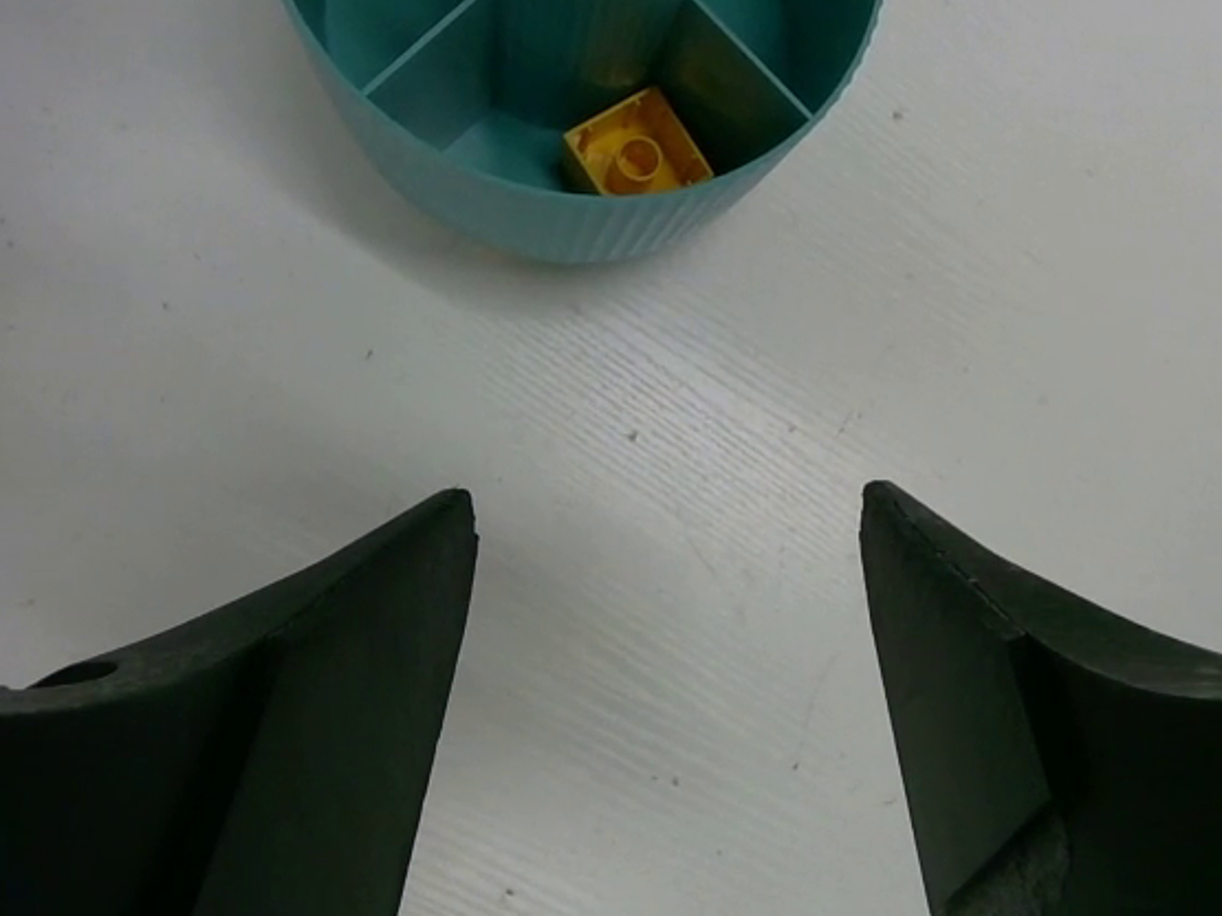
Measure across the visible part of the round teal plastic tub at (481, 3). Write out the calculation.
Physical span ≈ 12.5 cm
Opposite edges: (315, 61), (857, 61)
Apparent span = 857 − 315 = 542 px
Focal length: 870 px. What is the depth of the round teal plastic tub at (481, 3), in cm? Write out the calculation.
Depth = focal length × physical span / apparent span = 870 × 12.5 / 542 = 20.1 cm
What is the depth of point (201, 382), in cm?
26.1
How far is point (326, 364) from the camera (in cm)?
27.0
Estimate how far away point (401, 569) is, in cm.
11.2
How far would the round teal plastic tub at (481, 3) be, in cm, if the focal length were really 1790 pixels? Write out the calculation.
Depth = focal length × physical span / apparent span = 1790 × 12.5 / 542 = 41.3 cm
